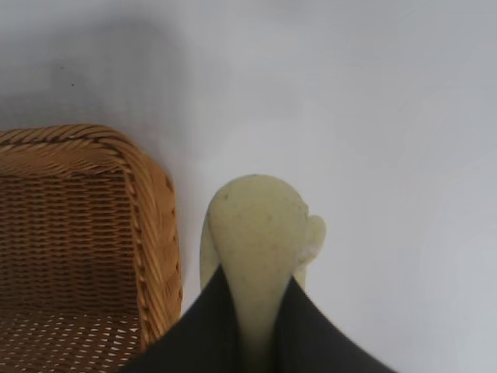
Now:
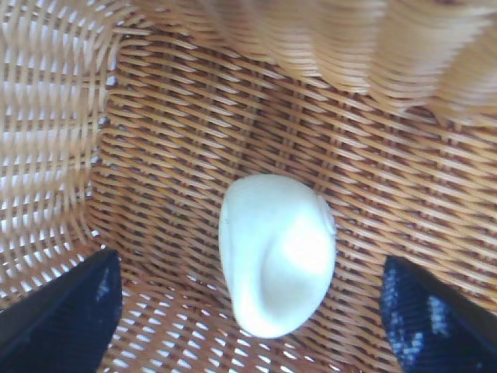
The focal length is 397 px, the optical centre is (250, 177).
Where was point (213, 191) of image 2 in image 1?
[13, 248]
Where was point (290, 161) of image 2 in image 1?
[38, 218]
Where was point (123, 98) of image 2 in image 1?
out of view
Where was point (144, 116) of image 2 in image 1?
out of view
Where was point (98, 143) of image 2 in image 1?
out of view
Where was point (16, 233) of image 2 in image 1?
out of view
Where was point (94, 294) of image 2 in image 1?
on the gripper
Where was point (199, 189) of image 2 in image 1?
[6, 250]
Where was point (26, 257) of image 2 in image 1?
out of view
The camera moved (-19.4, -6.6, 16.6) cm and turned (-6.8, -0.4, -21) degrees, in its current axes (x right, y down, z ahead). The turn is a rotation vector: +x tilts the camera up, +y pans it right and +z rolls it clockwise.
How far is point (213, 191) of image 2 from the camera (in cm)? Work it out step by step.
Same point in image 1: (13, 248)
Lens distortion: small
With the camera's turn undone = (13, 248) rotated by (6.8, 0.4, 21) degrees = (16, 113)
Shift in x = 16 − 213 = -197 px
Pixels from centre = 16 − 250 = -234 px
Depth = (focal length × move right − pixels from centre × move ahead) / shift = (397 × (-19.4) − (-234) × 16.6) / (-197) = (-7701.8 − (-3884.4)) / (-197) = -3817.4 / (-197) = 19.4 cm
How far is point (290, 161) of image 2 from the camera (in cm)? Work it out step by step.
Same point in image 1: (38, 218)
Lens distortion: small
With the camera's turn undone = (38, 218) rotated by (6.8, 0.4, 21) degrees = (48, 93)
Shift in x = 48 − 290 = -242 px
Pixels from centre = 48 − 250 = -202 px
Depth = (focal length × move right − pixels from centre × move ahead) / shift = (397 × (-19.4) − (-202) × 16.6) / (-242) = (-7701.8 − (-3353.2)) / (-242) = -4348.6 / (-242) = 18.0 cm
